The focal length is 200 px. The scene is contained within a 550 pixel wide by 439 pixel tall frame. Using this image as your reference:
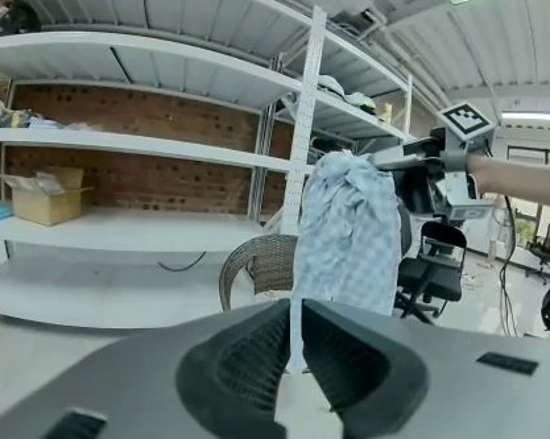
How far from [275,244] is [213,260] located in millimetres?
841

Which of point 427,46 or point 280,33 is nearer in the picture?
point 280,33

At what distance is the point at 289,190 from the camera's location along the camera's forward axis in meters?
1.020

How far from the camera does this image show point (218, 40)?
1.085 metres

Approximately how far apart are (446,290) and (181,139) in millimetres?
2015

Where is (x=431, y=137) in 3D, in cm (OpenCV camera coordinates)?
(21.4, -11.0, 21.2)

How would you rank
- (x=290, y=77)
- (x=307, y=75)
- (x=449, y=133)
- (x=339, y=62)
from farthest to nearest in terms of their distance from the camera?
(x=290, y=77) → (x=339, y=62) → (x=307, y=75) → (x=449, y=133)

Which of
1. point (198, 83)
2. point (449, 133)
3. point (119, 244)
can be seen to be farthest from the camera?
point (198, 83)

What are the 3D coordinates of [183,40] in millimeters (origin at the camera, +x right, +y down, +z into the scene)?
(-670, -1240, 1032)

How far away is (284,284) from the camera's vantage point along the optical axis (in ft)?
3.029

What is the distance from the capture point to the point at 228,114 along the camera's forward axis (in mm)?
1377

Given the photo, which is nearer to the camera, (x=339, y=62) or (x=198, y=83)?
(x=198, y=83)

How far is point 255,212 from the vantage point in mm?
1582

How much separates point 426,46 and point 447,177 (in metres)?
2.926

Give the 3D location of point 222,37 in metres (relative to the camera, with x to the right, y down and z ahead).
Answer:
(-0.394, -1.252, 1.054)

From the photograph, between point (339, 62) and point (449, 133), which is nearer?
point (449, 133)

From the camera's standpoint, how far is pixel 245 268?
61.91 inches

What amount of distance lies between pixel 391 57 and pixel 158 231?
8.872 ft

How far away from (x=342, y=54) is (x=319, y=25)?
0.299 metres

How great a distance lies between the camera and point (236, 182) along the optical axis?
5.087 feet

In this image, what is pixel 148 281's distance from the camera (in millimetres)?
1188

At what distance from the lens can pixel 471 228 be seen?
8.913ft

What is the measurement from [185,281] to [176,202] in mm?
567
